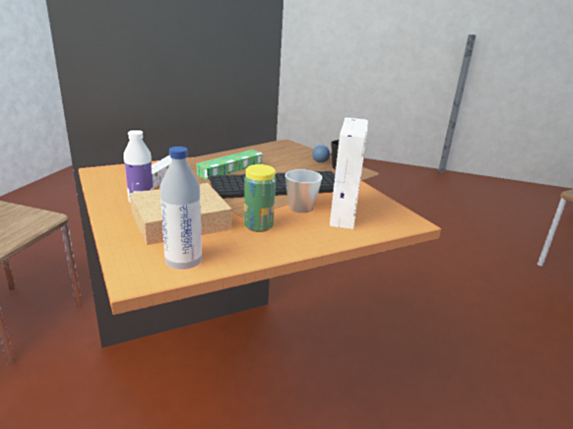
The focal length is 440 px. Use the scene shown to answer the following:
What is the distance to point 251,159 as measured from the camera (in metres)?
1.322

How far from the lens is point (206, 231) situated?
3.096 feet

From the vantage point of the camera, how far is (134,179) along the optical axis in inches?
40.58

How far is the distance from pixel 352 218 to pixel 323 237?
0.285ft

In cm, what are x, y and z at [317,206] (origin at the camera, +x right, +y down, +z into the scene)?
(7.8, -2.1, 111.2)

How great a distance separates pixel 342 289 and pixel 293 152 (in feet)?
3.362

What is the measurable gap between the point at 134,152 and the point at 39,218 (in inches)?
41.55

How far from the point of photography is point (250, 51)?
157.9cm

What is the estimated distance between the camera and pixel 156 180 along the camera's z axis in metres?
1.150

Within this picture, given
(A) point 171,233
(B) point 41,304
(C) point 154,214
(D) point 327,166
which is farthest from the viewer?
(B) point 41,304

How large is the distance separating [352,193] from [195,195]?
365 millimetres

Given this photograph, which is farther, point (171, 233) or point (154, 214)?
point (154, 214)

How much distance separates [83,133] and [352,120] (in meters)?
0.911

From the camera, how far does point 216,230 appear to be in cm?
95.4

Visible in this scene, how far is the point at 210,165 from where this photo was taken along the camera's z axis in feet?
4.014

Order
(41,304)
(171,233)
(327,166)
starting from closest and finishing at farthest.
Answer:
1. (171,233)
2. (327,166)
3. (41,304)

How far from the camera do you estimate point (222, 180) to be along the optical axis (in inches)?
46.63

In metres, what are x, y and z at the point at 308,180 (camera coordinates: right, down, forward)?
(0.056, -0.085, 1.103)

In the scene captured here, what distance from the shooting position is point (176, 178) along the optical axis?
0.753 m

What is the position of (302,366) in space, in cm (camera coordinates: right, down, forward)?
(6.6, 61.4, 178.6)

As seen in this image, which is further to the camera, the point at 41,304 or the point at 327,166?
the point at 41,304

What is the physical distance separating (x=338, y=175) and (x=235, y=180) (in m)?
0.340
